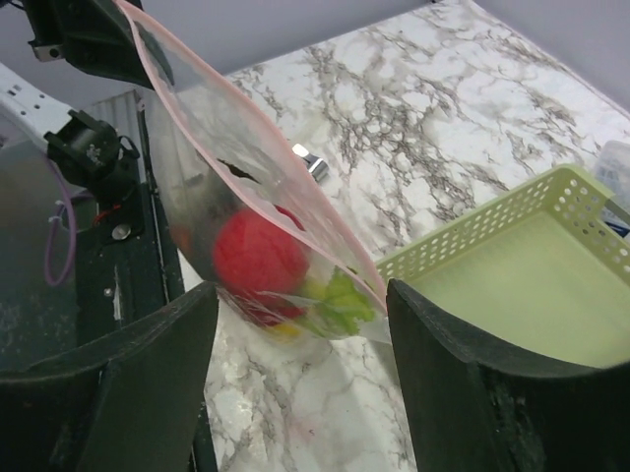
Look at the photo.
Estimate the distance between the fingertips and the basket at (530, 267).
a: 25 cm
b: 42 cm
b

